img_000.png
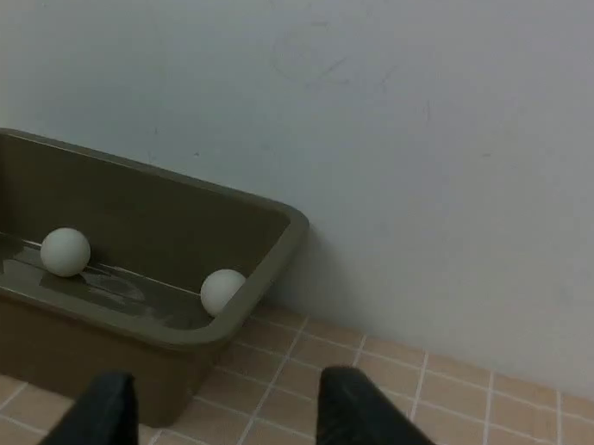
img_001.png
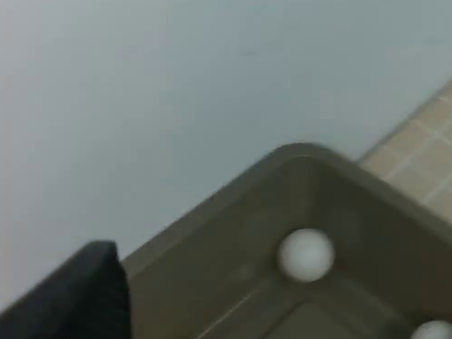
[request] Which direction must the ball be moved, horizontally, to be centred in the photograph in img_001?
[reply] Left.
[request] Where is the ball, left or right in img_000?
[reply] Left.
